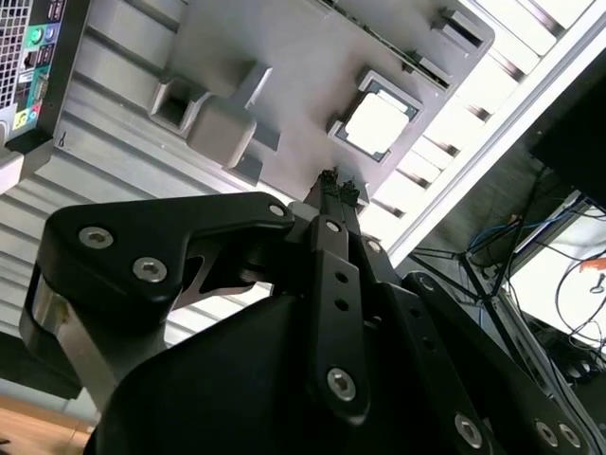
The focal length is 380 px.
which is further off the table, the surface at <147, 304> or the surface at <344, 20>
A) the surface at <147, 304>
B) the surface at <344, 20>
A) the surface at <147, 304>
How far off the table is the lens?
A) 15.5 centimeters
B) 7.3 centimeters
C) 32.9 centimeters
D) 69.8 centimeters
C) 32.9 centimeters
